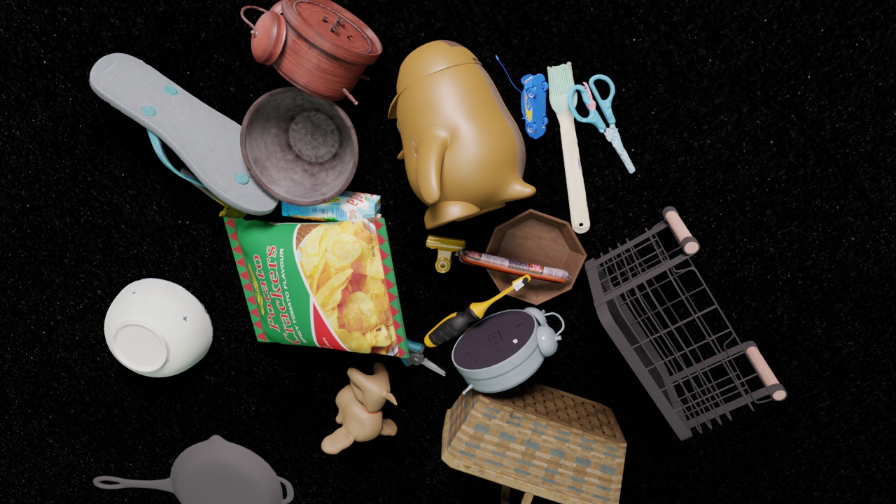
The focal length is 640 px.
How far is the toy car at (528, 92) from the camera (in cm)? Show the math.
Edges: (498, 56), (533, 139)
True size parallel to the image plane ≈ 10.7 cm
Size in the image = √((533 - 498)² + (139 - 56)²) = 90 px
Distance = focal length · true size / size in the image = 640 · 10.7 / 90 = 76.1 cm
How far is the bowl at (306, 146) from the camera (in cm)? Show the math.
Edges: (294, 87), (294, 204)
True size parallel to the image plane ≈ 14.6 cm
Size in the image = 204 - 87 = 117 px
Distance = focal length · true size / size in the image = 640 · 14.6 / 117 = 79.9 cm
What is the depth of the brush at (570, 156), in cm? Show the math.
Edges: (558, 65), (578, 233)
True size parallel to the image plane ≈ 21.0 cm
Size in the image = √((578 - 558)² + (233 - 65)²) = 169 px
Distance = focal length · true size / size in the image = 640 · 21.0 / 169 = 79.5 cm
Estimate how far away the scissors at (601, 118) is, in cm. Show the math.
Edges: (604, 74), (628, 172)
True size parallel to the image plane ≈ 12.2 cm
Size in the image = √((628 - 604)² + (172 - 74)²) = 101 px
Distance = focal length · true size / size in the image = 640 · 12.2 / 101 = 77.3 cm
